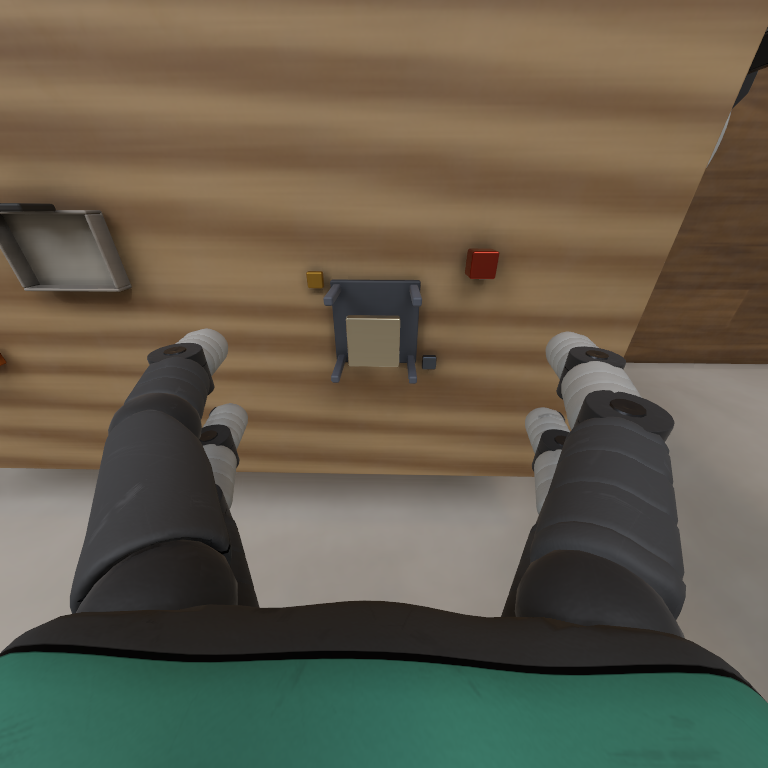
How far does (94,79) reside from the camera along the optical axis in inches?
9.29

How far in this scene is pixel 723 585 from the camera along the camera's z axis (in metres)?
0.501

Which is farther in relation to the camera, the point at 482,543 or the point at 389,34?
the point at 482,543

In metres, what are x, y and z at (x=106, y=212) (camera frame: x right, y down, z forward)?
(-0.257, -0.159, 0.282)

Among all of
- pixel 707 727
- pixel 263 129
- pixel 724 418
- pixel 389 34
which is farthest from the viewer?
pixel 724 418

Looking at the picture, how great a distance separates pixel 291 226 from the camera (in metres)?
0.284

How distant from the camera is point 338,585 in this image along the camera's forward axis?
0.500 meters

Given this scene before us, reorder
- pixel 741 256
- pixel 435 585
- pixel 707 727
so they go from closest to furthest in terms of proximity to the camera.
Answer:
pixel 707 727 < pixel 435 585 < pixel 741 256

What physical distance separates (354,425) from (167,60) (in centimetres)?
36.6

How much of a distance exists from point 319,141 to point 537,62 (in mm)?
174

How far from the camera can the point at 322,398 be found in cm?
37.9

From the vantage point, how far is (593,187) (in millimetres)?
264

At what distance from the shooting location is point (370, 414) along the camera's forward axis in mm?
390

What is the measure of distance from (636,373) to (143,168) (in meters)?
1.461

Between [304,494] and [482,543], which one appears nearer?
[482,543]

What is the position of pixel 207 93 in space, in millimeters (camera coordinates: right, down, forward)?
(-138, -228, 239)

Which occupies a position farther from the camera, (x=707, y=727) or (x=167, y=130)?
(x=167, y=130)

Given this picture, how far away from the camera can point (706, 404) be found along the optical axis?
0.964 m

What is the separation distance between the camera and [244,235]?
0.289 m

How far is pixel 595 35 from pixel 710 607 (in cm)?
74.1

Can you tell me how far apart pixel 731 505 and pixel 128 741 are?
99.1 cm

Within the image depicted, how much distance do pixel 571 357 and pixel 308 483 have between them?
2.199 ft

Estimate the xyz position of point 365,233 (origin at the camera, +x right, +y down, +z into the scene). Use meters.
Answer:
(-0.017, -0.141, 0.286)
